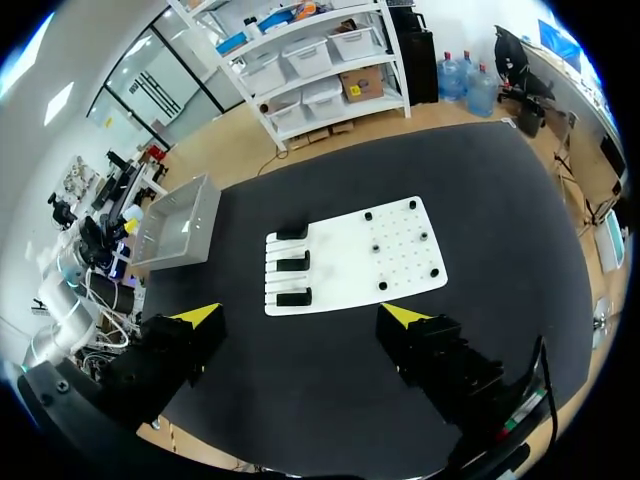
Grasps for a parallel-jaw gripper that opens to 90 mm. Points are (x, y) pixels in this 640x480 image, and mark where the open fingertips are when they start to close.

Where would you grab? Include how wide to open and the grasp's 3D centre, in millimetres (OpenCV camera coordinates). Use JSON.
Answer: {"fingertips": [[299, 288], [299, 313]], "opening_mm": 41, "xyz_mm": [-13, 106, 321]}

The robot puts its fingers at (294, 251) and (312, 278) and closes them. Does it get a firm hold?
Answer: Yes

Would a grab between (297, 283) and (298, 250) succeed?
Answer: Yes

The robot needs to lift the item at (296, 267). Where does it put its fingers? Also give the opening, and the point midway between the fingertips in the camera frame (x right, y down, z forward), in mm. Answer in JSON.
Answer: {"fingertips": [[297, 255], [299, 278]], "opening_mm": 41, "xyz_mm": [-16, 55, 349]}

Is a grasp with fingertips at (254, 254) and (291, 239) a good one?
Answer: No

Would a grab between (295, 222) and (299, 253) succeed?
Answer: Yes

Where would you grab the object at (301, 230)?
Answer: [[278, 244], [318, 228]]

